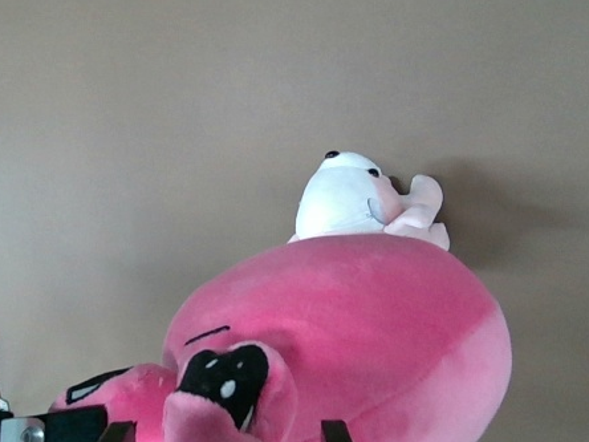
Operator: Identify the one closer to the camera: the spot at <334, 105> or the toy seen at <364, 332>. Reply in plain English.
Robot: The toy seen at <364, 332> is closer.
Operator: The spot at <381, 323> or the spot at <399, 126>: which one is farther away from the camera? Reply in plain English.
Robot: The spot at <399, 126> is more distant.
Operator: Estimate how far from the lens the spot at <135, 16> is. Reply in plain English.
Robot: I'd say 82.2 cm.
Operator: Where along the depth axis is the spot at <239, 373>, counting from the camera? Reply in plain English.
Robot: It's 17.5 cm away.
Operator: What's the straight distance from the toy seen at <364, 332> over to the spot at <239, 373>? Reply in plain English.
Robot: Best guess: 6.1 cm.
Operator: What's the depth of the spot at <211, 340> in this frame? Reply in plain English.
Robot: It's about 20.9 cm away.
